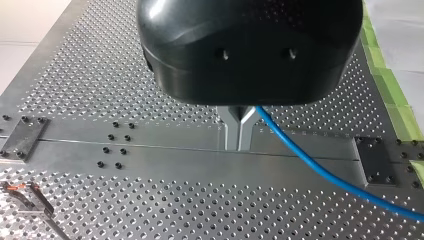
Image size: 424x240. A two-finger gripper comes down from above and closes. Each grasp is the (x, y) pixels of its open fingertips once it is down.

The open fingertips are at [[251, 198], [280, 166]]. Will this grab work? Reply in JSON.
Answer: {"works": false, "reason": "finger_hits_object"}

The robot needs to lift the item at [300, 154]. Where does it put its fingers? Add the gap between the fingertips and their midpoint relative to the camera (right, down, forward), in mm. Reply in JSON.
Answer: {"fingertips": [[310, 200], [331, 172]], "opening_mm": 36, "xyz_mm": [91, 49, 261]}

